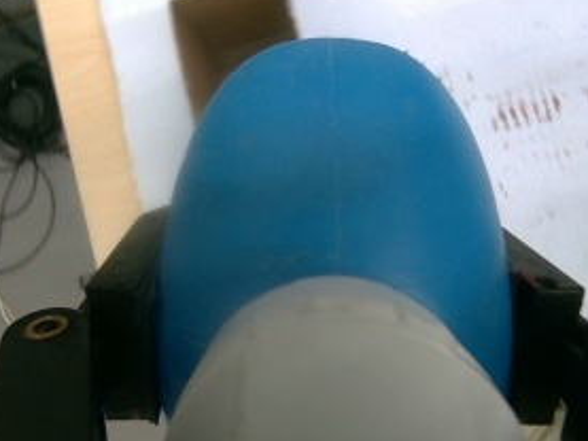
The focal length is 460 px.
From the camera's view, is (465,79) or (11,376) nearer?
(11,376)

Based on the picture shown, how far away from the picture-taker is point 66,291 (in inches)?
53.29

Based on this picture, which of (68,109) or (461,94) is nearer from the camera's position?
(461,94)

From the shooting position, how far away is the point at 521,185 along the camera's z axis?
0.521 meters

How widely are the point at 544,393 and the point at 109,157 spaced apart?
572 millimetres

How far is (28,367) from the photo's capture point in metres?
0.059

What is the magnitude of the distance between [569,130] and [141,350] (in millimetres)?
557

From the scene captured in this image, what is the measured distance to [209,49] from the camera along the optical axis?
495 millimetres

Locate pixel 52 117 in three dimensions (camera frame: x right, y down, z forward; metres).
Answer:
(-0.709, -0.301, 1.290)

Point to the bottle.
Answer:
[336,185]

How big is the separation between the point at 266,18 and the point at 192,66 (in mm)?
104

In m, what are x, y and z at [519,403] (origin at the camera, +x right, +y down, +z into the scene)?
(0.039, 0.032, 0.084)

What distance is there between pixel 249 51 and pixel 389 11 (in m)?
0.164

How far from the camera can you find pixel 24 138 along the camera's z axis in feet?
4.288

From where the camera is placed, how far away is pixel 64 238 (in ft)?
4.394

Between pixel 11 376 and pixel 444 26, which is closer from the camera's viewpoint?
pixel 11 376

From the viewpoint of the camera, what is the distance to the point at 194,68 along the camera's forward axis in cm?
41.1

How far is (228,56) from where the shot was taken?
515 millimetres
